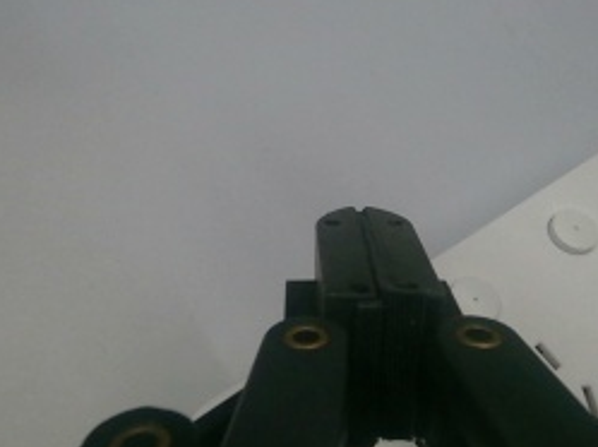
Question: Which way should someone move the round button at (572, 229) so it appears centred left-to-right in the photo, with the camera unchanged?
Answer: Left

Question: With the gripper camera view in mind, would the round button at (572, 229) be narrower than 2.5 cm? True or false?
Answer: True

